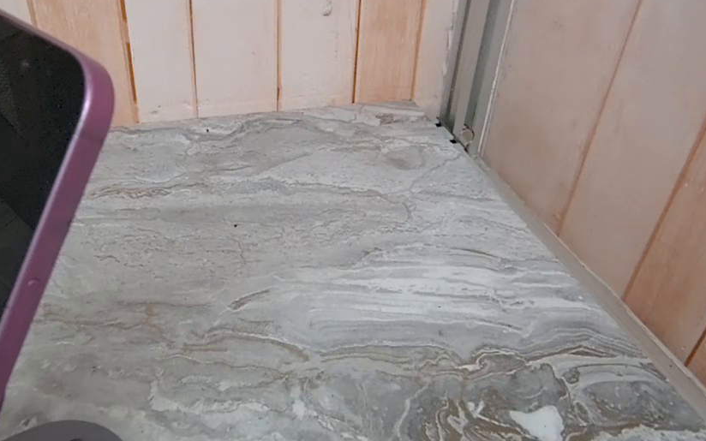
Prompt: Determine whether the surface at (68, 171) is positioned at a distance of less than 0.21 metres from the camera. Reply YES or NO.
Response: YES

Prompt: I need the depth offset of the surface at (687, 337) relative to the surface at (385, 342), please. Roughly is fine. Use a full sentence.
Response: Relative to the surface at (385, 342), the surface at (687, 337) is further back by 0.08 metres.

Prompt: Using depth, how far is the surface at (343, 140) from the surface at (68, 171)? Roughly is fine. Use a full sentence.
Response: Measured point to point, the surface at (343, 140) and the surface at (68, 171) are 0.34 metres apart.

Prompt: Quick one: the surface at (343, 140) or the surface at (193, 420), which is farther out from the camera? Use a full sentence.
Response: Depth comparison of the surface at (193, 420) and the surface at (343, 140): the farther is the surface at (343, 140).

